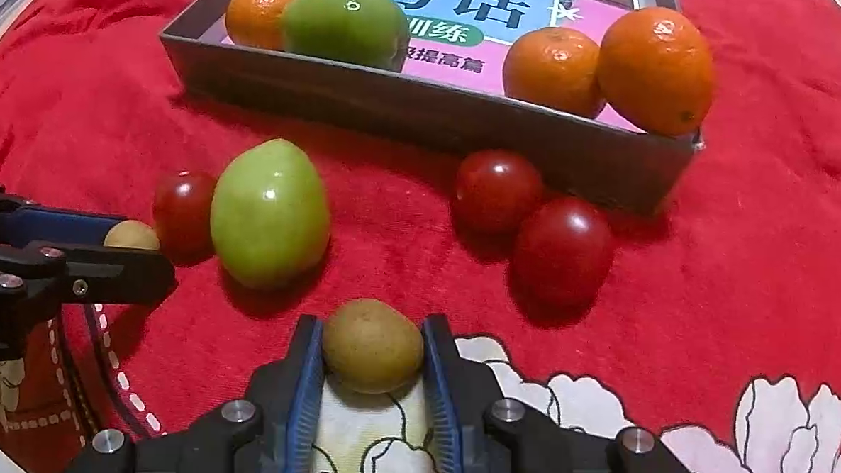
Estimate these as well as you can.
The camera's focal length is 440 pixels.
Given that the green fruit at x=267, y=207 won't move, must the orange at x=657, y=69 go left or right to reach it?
left
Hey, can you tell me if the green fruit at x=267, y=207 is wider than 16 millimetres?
Yes
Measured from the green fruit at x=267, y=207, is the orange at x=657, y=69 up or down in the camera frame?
up
